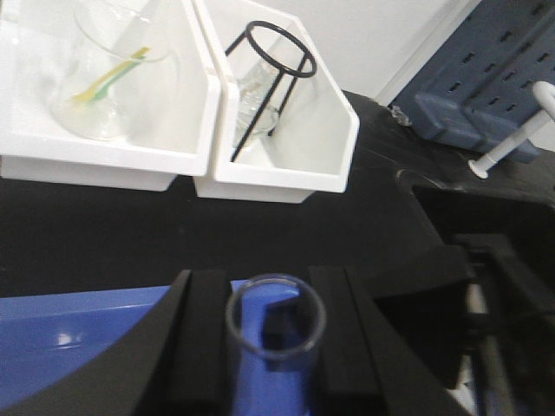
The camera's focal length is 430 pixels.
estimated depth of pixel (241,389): 85mm.
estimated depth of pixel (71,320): 262mm.
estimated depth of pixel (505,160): 922mm.
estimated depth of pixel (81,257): 318mm.
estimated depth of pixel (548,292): 139mm.
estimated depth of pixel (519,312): 158mm.
